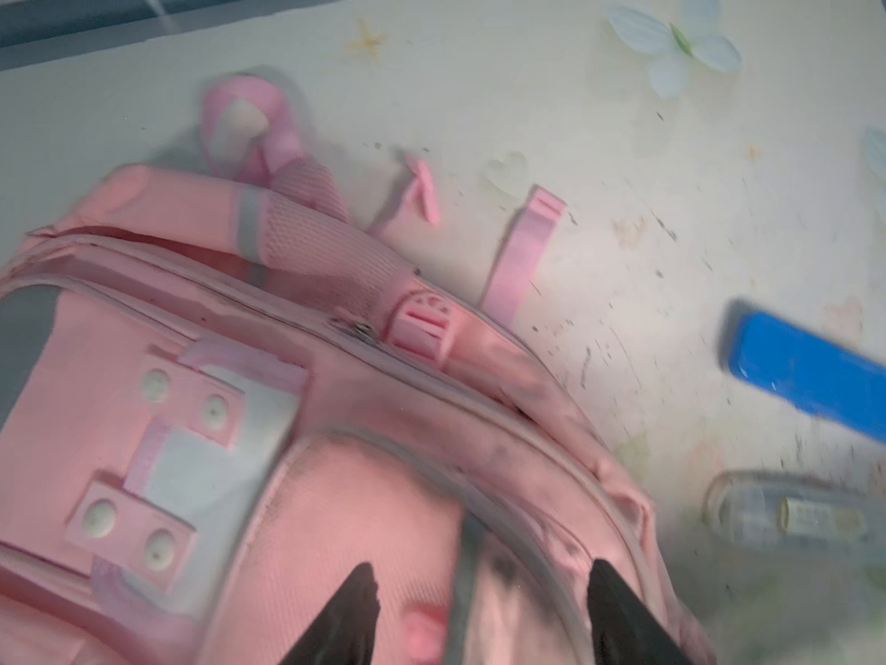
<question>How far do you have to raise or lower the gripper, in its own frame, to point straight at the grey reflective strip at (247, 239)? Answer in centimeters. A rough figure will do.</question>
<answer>You'd move 5 centimeters up.</answer>
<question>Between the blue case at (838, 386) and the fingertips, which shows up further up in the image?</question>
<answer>The blue case at (838, 386) is further up in the image.</answer>
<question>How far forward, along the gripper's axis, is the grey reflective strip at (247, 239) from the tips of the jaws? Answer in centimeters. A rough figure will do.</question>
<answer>About 14 centimeters along the axis.</answer>
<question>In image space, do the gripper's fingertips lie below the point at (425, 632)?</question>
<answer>No.</answer>
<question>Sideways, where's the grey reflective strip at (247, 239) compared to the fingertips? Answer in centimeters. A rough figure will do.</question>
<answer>12 centimeters to the left, approximately.</answer>
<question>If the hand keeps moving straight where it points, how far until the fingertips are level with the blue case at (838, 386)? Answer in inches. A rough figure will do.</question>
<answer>Looks like 7 inches.</answer>
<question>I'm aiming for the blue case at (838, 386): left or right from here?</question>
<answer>The answer is right.</answer>
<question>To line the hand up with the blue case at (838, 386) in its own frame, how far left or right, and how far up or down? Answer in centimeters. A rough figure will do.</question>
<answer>It's 27 centimeters to the right and 5 centimeters down in the gripper's frame.</answer>
